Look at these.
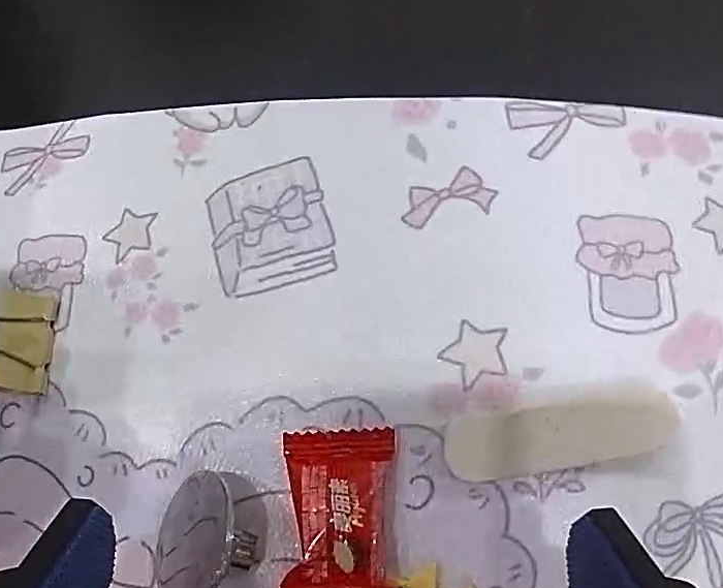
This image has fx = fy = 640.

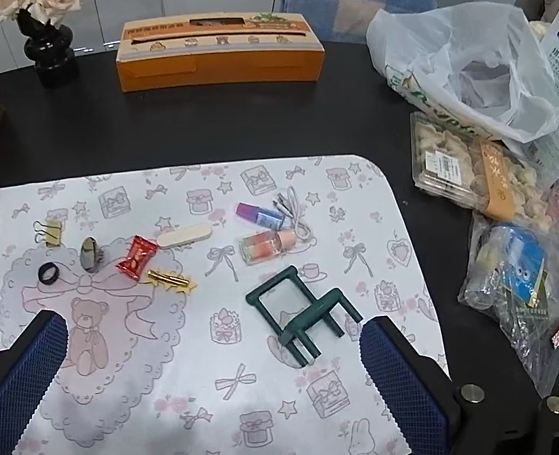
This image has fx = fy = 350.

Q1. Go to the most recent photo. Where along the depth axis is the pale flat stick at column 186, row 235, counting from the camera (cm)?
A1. ~39.1cm

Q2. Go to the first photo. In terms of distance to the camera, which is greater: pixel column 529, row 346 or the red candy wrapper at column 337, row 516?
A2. pixel column 529, row 346

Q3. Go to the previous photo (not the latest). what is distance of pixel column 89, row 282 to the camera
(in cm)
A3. ~19.5cm

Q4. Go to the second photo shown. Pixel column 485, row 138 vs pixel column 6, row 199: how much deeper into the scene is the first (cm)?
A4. ~14.6cm

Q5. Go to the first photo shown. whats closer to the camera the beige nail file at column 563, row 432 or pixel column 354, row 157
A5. the beige nail file at column 563, row 432

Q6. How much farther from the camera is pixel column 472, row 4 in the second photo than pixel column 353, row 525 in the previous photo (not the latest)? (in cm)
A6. 36.7cm

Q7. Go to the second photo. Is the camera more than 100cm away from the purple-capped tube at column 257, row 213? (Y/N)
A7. N

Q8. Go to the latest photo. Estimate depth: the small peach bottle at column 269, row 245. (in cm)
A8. ~39.1cm

